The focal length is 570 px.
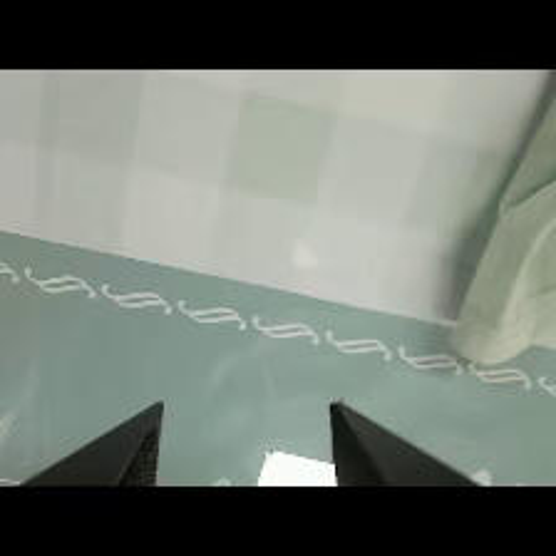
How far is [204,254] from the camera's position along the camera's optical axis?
0.864 ft

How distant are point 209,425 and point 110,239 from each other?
0.108 m

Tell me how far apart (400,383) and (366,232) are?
0.265 feet

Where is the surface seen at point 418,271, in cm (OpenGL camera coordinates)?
(8.2, 1.8, -26.3)

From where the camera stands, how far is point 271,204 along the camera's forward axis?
0.253 m

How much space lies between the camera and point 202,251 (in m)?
0.263

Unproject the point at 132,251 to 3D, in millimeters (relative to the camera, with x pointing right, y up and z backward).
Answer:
(-50, 27, -264)

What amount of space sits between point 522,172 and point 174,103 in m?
0.151

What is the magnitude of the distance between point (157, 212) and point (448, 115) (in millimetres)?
131

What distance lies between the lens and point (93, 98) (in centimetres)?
23.8

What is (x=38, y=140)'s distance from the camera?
24.5 cm

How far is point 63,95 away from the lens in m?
0.238

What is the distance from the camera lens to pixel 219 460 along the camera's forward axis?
0.995 feet

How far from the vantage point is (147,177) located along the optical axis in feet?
0.822

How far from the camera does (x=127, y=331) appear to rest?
10.97 inches

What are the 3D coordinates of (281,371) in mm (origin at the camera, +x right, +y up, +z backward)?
(20, -31, -284)

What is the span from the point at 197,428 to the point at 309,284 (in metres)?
0.097

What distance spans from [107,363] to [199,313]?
0.054 meters
